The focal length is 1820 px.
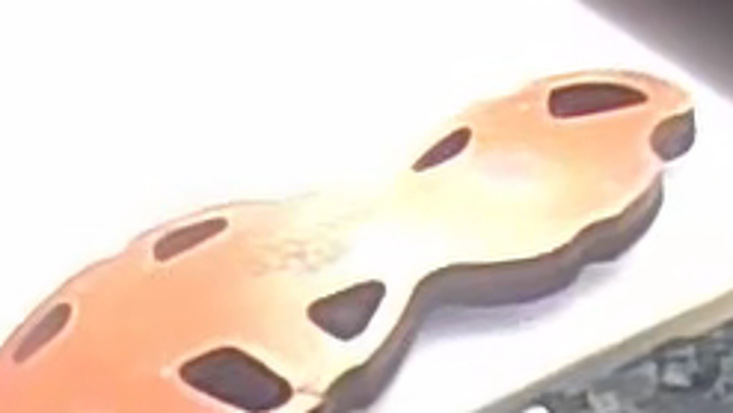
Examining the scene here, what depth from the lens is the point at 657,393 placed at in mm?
638

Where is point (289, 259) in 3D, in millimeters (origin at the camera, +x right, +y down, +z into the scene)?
(-28, 20, 673)

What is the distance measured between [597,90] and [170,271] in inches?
7.38

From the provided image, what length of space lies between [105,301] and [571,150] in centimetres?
18.8

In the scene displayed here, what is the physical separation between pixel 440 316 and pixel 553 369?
0.156ft

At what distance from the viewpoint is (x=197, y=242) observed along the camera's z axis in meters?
0.679

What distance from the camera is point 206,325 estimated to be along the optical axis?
0.639m

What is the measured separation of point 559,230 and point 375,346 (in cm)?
9.2

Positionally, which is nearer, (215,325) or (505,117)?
(215,325)

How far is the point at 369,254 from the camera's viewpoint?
67.2 centimetres

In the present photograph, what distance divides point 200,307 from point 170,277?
2.3cm

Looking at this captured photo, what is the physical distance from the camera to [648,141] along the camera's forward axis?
700mm

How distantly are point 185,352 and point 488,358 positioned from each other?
109 millimetres

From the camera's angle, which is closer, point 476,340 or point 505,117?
point 476,340

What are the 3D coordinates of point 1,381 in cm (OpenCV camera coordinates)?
(-12.7, 6.1, 63.4)

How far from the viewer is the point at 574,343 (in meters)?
0.666

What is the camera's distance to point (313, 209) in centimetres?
68.3

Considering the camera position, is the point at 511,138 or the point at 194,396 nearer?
the point at 194,396

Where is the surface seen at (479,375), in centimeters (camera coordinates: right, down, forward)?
(4.0, 6.1, 65.4)

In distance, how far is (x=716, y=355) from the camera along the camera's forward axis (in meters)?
0.655

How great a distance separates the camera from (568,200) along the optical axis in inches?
27.14
